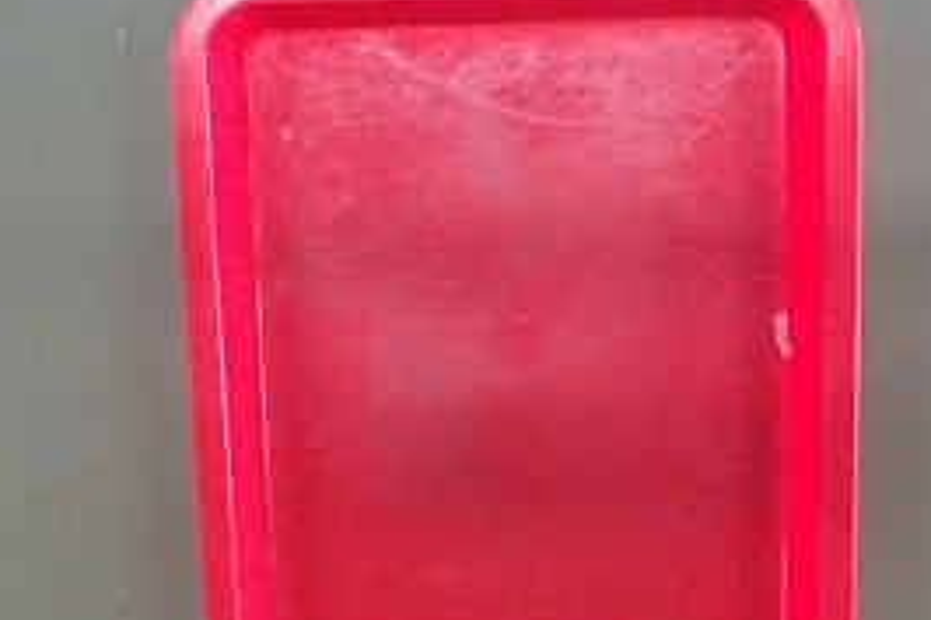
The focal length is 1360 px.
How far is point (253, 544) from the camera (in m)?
0.568
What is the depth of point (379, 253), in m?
0.561
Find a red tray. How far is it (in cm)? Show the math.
Location: (519, 215)
Opposite edges: (192, 379), (857, 359)
Size in the image = √((857 - 192)² + (379 - 359)²) = 665 px
Physical size ≈ 26.6 cm
Depth = focal length · physical size / size in the image = 1360 · 26.6 / 665 = 54.4 cm
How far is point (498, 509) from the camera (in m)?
0.576
